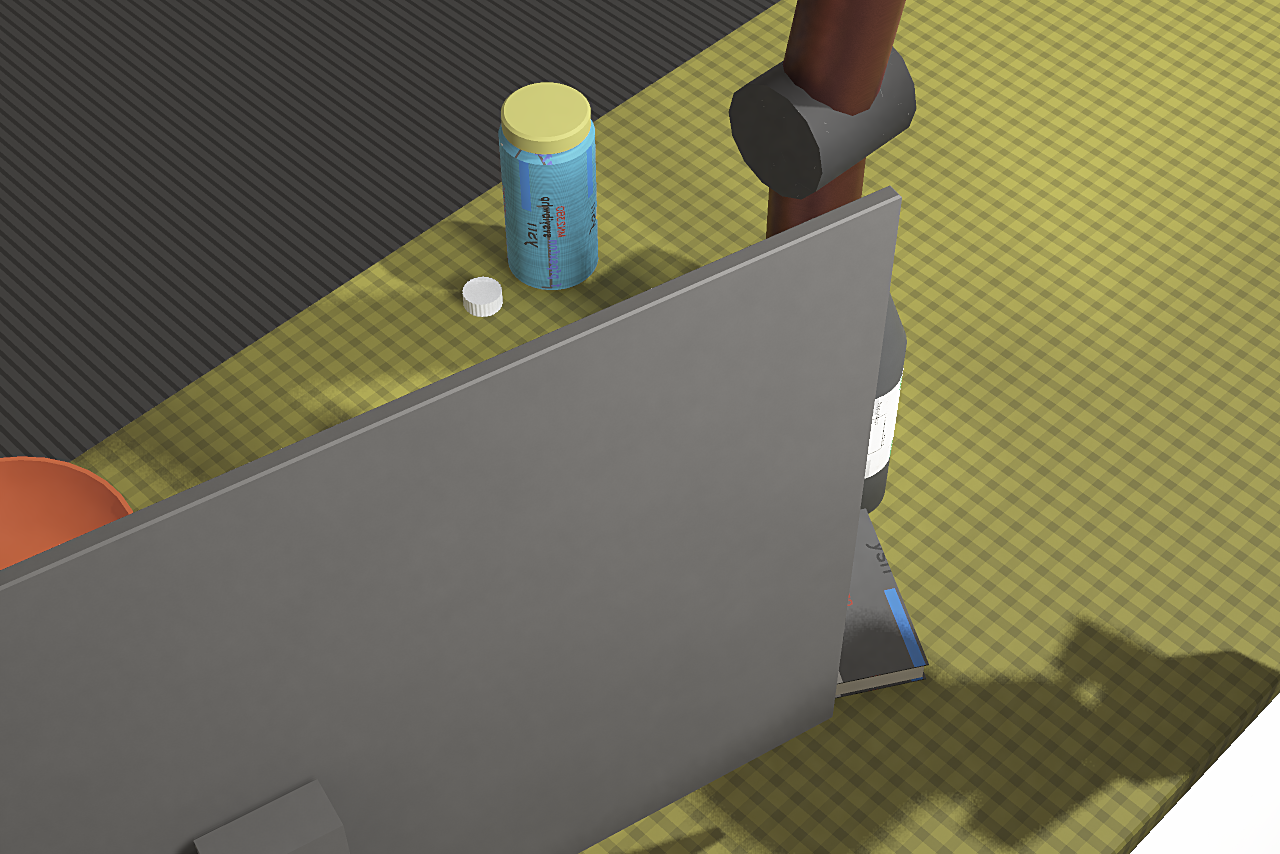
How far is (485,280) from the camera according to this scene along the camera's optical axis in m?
1.374

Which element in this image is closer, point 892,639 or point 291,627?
point 291,627

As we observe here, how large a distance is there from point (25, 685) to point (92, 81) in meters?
2.465

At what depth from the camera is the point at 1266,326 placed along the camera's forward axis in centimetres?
136.0

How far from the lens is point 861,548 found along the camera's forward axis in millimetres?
1216

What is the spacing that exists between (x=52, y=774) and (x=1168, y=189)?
1.000m

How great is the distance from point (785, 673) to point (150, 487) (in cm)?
49.5

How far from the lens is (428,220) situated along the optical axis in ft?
9.116

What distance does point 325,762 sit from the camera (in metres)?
0.808

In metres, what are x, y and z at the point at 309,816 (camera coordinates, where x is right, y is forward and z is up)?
(-0.135, 0.799, -0.159)

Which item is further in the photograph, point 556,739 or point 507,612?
point 556,739

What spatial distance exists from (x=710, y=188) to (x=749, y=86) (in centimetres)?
26.8

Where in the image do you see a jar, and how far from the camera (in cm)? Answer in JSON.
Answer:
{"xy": [549, 185], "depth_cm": 130.2}

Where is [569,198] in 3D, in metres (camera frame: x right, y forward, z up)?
(-0.047, 1.315, 0.153)

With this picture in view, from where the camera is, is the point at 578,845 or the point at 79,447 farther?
the point at 79,447

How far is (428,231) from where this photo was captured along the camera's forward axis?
1.424 m

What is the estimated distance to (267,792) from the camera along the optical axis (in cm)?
80.0

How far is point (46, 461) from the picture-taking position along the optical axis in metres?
1.237
